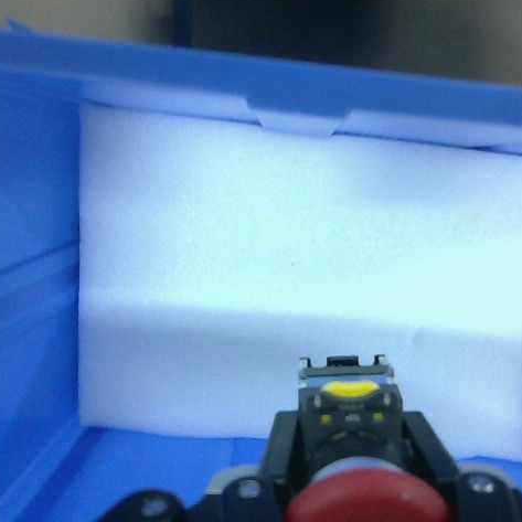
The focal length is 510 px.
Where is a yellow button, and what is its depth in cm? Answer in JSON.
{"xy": [357, 389], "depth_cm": 15.0}
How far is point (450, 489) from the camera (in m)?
0.113
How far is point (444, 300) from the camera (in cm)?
27.6
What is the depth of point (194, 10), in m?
0.271
